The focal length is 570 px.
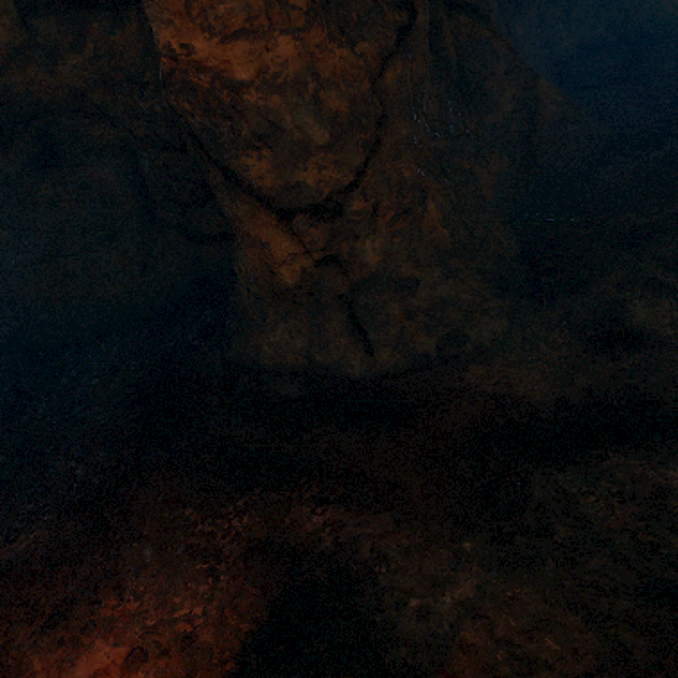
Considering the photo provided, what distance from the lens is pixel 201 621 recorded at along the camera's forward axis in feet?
8.97

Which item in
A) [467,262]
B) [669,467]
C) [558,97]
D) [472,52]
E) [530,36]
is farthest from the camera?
[530,36]

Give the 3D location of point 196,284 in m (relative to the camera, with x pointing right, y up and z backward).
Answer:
(-1.57, 0.59, -6.06)

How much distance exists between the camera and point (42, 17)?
4636 millimetres

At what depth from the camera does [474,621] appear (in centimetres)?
249

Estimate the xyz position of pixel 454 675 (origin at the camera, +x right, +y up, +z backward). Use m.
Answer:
(0.44, -1.34, -2.33)

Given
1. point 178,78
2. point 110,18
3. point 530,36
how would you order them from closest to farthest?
point 178,78 < point 110,18 < point 530,36

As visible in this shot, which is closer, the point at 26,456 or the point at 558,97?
the point at 26,456

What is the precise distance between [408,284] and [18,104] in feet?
13.7

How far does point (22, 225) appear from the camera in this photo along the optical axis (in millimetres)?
5765

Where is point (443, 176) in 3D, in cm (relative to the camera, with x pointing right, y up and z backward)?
(77, 124, -457)

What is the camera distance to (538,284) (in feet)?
13.9

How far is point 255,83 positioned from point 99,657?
11.0 ft

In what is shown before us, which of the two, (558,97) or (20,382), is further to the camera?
(558,97)

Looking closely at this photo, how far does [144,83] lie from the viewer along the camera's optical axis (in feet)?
15.6

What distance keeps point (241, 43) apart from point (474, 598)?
321cm

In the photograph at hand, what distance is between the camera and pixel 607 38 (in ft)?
34.1

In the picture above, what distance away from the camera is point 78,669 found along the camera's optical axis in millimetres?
2648

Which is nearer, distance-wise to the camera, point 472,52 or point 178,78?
point 178,78

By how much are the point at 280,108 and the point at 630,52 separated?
25.8 feet

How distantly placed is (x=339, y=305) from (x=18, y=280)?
13.3ft

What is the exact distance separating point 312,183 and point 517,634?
8.86 feet

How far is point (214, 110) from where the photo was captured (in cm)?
379
